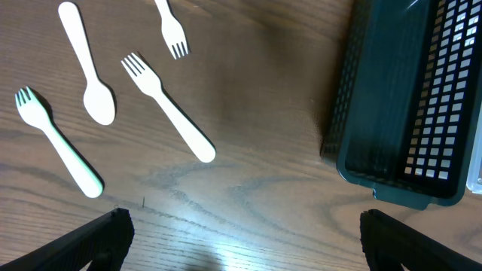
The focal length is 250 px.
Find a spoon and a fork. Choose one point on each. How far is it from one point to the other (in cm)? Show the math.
Spoon: pixel (98, 95), depth: about 29.6 cm
Fork: pixel (32, 111), depth: about 28.7 cm
Difference across the image: about 7.6 cm
Depth difference = 29.6 - 28.7 = 0.9 cm
Distance = sqrt(difference across the image^2 + depth difference^2) = sqrt(7.6^2 + 0.9^2) = 7.7 cm
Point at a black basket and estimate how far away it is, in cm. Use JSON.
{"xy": [401, 135], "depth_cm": 31.5}
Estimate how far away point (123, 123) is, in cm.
30.0
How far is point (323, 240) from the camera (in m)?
0.31
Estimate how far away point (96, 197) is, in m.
0.29
